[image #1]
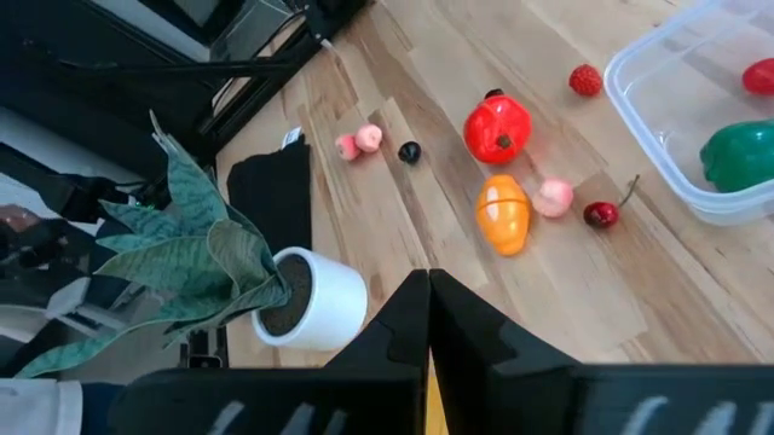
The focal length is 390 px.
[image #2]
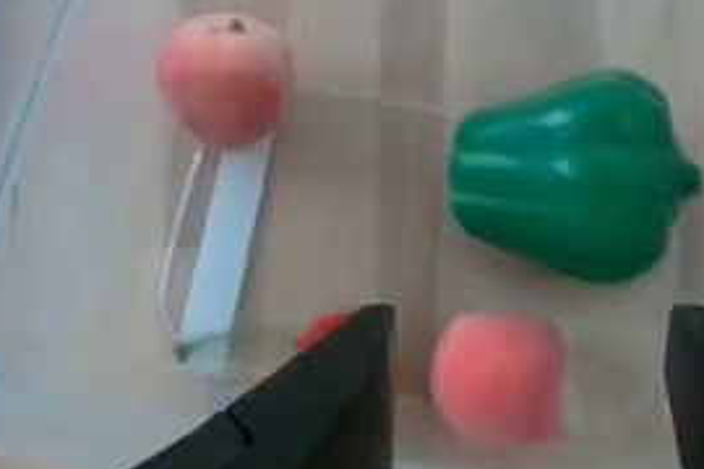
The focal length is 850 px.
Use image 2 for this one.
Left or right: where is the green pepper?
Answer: right
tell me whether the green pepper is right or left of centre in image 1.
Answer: right
